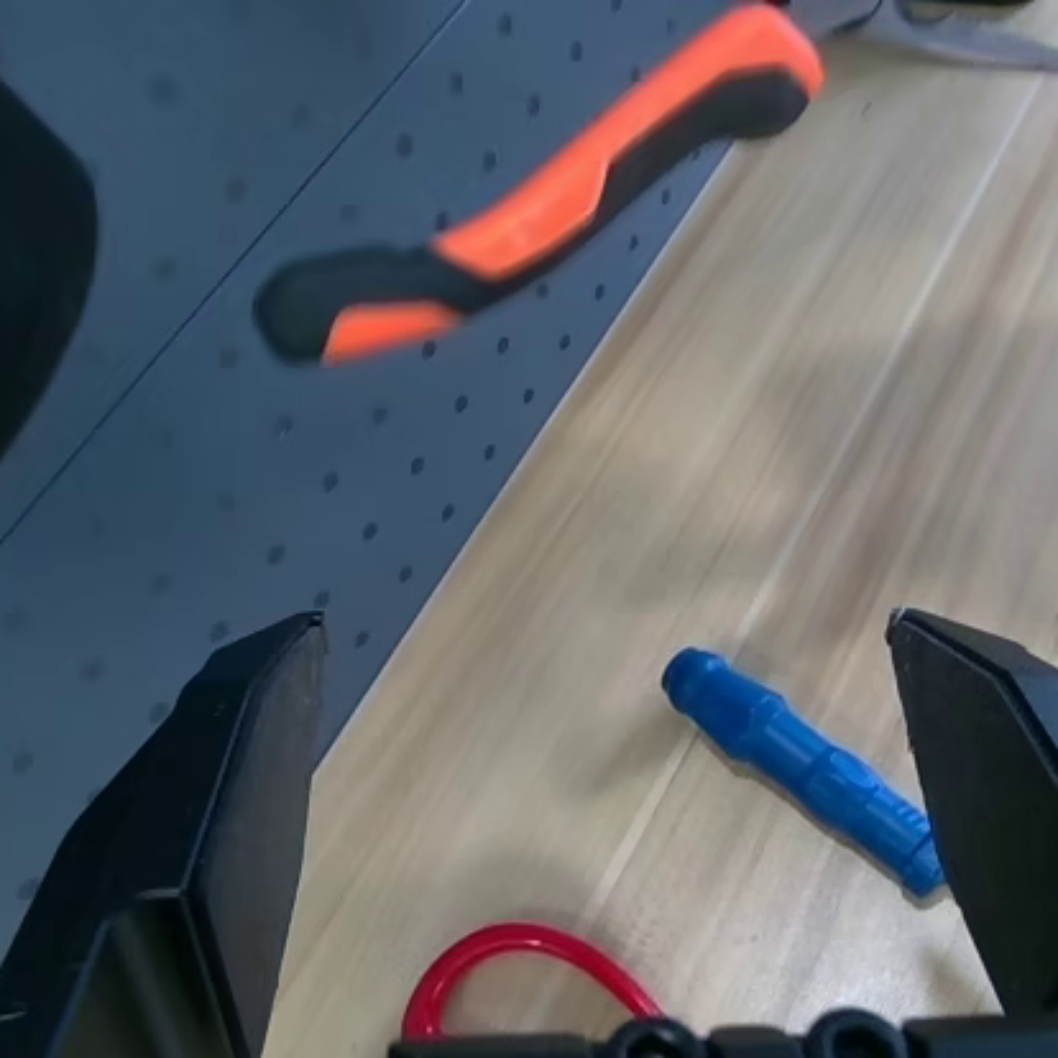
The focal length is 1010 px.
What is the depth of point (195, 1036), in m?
0.087
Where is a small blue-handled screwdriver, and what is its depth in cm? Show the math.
Pixel: (747, 716)
Endpoints: (790, 792), (829, 741)
Apparent size = sqrt((829 - 790)^2 + (792 - 741)^2) = 64 px
Actual size ≈ 1.6 cm
Distance from the camera = focal length * actual size / apparent size = 1010 * 1.6 / 64 = 25.2 cm
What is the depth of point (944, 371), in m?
0.314
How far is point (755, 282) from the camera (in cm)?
34.9
